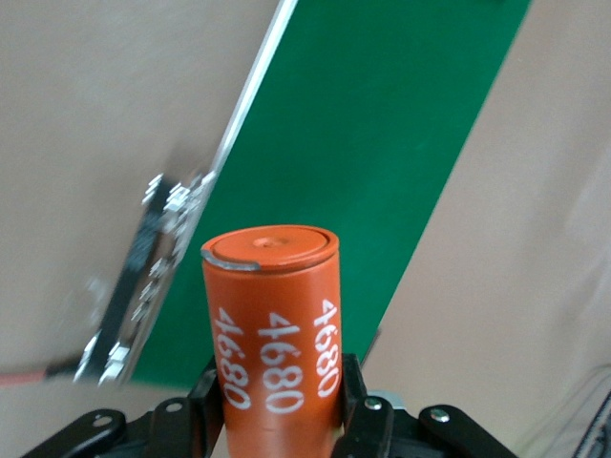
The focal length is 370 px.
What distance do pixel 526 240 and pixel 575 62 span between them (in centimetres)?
19.0

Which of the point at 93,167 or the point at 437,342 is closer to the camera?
the point at 93,167

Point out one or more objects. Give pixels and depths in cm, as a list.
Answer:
- orange cylinder (272, 315): 10.7 cm

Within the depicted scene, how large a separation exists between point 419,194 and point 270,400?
18.4 centimetres

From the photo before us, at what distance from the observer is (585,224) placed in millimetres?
449

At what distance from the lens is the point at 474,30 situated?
0.242m

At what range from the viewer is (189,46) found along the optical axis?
24.6cm

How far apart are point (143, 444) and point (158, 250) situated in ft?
0.457

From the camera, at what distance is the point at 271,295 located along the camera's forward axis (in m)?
0.105

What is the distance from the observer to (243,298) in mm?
106

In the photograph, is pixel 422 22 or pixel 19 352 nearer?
pixel 422 22

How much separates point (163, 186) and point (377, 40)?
0.517 feet

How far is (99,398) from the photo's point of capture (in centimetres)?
27.9

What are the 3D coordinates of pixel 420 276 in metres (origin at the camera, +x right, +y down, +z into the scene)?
(0.112, 0.043, 0.370)

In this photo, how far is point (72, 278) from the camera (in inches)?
9.94

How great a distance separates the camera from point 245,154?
0.209 m

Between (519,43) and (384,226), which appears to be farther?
(519,43)

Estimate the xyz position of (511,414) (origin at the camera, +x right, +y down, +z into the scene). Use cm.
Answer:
(26.9, 24.1, 48.7)
